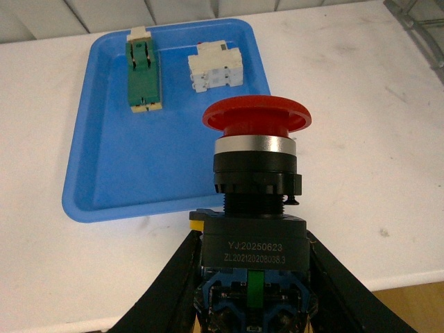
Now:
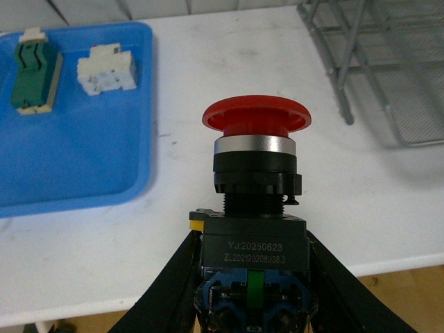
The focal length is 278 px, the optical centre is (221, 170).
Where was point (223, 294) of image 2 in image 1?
moved
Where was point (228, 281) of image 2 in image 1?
moved
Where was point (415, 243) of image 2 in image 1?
[427, 258]
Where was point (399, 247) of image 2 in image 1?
[411, 263]
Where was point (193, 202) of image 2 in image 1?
hidden
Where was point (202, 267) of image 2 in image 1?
on the gripper
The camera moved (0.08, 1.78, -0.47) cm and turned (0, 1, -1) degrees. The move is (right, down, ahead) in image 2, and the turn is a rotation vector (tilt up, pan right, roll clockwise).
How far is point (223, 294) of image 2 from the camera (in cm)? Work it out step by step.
Same point in image 1: it moved, so can't triangulate
Estimated depth ≈ 7.6 cm
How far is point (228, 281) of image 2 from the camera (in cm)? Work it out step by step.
Same point in image 1: it moved, so can't triangulate
Estimated depth ≈ 7.7 cm
